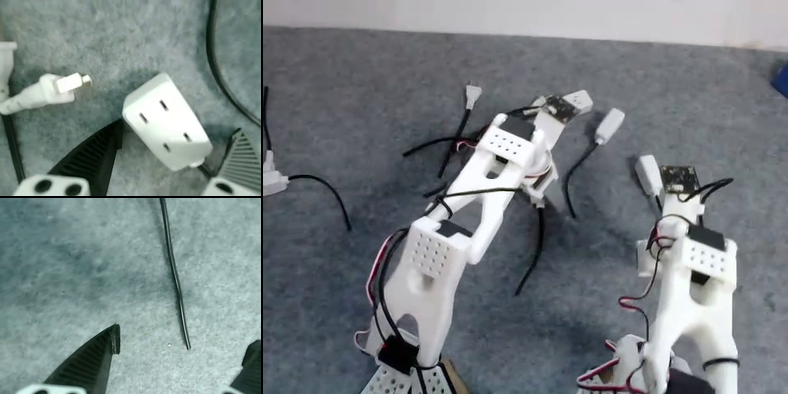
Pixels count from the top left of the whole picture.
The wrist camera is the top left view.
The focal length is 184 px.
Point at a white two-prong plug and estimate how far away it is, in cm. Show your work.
Pixel: (61, 87)
Edge pixels: (41, 75), (47, 104)
Size in pixels = sqrt((47 - 41)^2 + (104 - 75)^2) = 30 px
Physical size ≈ 1.5 cm
Depth = focal length * physical size / size in pixels = 184 * 1.5 / 30 = 9.2 cm
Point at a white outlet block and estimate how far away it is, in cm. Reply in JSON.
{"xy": [167, 123], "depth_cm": 8.9}
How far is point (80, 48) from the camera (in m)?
0.097
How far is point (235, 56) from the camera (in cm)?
9.3
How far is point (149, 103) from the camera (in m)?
0.086
